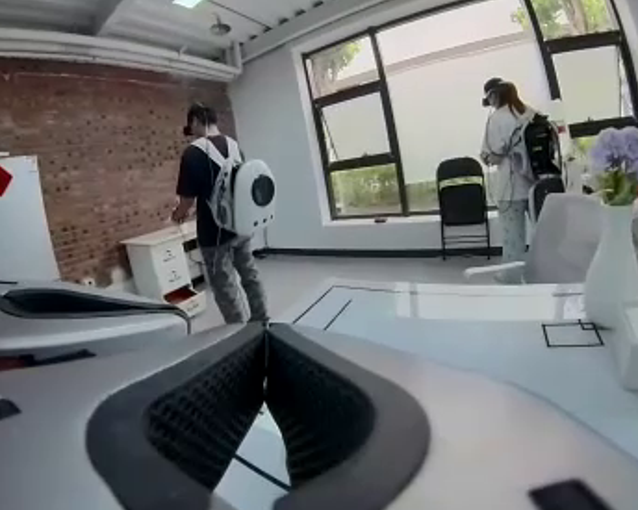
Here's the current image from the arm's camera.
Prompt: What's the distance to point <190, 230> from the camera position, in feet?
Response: 7.9

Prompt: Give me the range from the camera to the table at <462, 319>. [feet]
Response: 1.8

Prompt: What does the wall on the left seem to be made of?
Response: It seems to be made of reddish-brown bricks.

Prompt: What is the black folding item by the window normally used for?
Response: Sitting on

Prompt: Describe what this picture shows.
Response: Two people wearing headsets and backpacks stand in a bright room with large windows, seen past a gripper over a white table.

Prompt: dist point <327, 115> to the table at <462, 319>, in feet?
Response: 10.5

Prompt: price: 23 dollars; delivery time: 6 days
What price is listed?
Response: 23 dollars

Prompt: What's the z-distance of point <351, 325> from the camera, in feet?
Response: 2.0

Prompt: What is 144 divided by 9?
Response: 16

